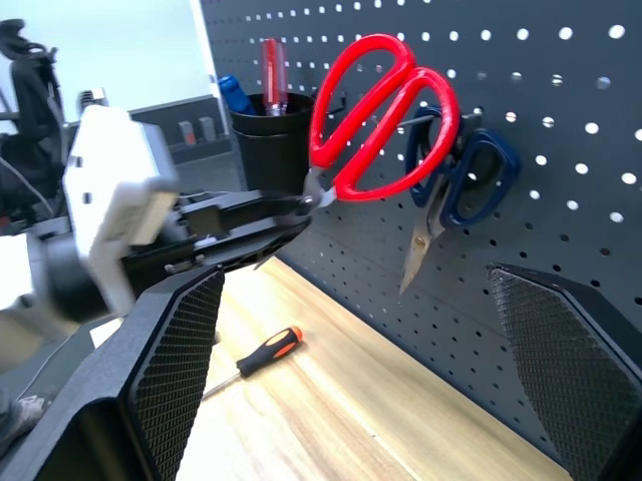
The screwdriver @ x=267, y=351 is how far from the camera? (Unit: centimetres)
45.8 centimetres
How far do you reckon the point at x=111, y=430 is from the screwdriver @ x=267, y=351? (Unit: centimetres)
41.3 centimetres
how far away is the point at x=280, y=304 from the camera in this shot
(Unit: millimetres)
558 millimetres
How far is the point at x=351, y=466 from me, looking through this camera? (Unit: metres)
0.344 metres
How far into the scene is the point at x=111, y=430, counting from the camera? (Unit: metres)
0.059 metres
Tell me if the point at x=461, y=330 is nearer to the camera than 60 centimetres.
yes
